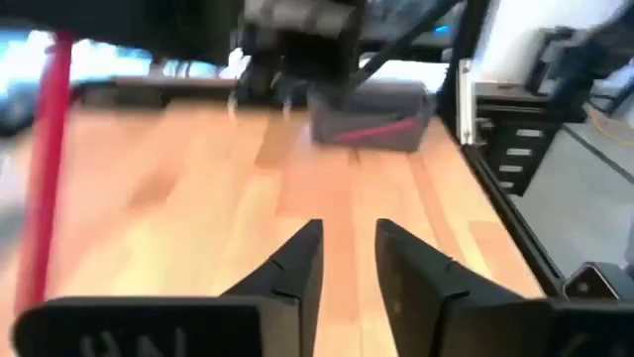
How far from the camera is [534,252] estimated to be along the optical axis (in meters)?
0.354

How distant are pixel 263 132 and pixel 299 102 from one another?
0.122 m

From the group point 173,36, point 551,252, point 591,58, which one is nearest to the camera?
point 173,36

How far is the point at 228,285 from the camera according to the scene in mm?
310

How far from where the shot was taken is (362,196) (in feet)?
1.398

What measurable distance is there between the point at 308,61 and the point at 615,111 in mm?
3362

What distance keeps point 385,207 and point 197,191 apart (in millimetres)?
245

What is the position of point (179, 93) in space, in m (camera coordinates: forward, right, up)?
(0.633, -0.278, 0.175)

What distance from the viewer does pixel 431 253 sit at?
0.077 meters

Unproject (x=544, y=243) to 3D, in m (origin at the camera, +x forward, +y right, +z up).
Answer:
(0.372, 0.263, -0.072)

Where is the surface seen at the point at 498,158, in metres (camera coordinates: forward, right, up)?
(0.669, 0.375, 0.050)

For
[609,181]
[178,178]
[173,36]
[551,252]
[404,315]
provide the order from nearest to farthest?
[404,315], [173,36], [551,252], [178,178], [609,181]

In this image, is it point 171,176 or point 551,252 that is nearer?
point 551,252

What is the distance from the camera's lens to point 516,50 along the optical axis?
2813 mm

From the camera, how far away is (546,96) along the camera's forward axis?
0.639m

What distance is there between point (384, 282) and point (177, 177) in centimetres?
41.3

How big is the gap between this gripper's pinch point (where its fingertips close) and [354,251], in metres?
0.248

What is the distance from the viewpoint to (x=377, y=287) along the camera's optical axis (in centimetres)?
31.5

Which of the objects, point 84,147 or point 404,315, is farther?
point 84,147

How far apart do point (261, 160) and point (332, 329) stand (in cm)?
27.8

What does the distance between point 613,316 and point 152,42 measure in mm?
120

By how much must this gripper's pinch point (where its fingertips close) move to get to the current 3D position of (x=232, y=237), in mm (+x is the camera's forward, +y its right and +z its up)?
(249, -108, -43)

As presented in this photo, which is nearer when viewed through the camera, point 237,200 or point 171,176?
point 237,200

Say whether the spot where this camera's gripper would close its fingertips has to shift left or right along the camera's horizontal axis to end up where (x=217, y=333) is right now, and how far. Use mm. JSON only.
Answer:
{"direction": "left", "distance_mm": 21}

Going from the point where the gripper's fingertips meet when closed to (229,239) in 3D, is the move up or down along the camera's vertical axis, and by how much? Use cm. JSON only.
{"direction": "down", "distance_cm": 4.5}

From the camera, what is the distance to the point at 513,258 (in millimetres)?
352

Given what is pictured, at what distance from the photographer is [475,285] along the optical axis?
62mm
